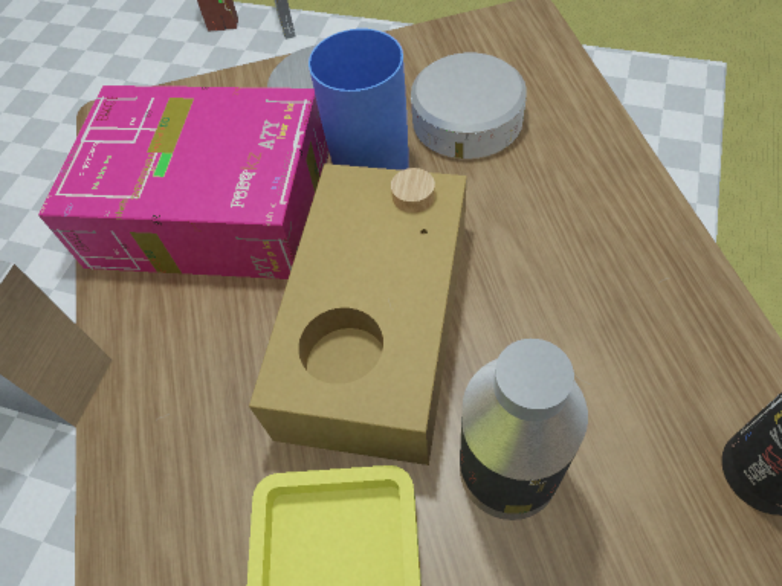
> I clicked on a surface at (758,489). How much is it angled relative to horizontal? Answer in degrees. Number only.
90
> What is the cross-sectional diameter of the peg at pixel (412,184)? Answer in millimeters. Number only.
26
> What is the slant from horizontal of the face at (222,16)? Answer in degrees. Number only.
90
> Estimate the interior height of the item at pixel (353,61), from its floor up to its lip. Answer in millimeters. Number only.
96
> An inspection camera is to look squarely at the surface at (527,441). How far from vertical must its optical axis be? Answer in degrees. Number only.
61
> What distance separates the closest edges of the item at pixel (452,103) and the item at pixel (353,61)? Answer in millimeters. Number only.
16
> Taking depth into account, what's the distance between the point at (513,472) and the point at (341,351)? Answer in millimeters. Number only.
134
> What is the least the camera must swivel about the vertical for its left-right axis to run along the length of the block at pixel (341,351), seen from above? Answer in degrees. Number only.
80
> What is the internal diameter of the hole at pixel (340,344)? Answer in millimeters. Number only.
46
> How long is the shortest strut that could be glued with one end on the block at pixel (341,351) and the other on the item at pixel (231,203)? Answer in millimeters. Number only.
11
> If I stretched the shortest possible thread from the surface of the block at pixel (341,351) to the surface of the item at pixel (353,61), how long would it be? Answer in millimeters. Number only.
15
